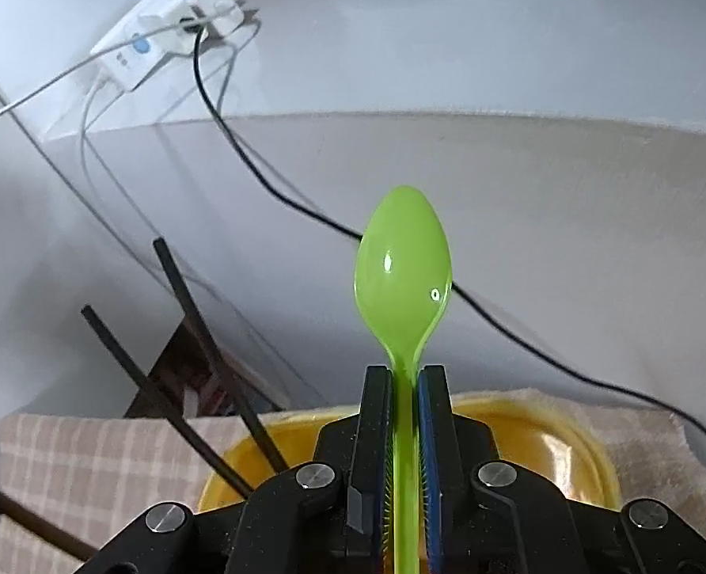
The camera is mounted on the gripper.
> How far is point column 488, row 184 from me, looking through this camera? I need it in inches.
7.3
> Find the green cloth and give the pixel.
Not visible.
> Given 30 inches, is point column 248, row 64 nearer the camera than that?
Yep.
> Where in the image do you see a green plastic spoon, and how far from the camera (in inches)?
column 403, row 259, 4.7 inches
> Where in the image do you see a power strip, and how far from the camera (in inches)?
column 169, row 29, 12.2 inches
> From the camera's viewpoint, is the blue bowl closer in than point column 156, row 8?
No blue bowl visible.
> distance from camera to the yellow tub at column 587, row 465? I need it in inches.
4.9
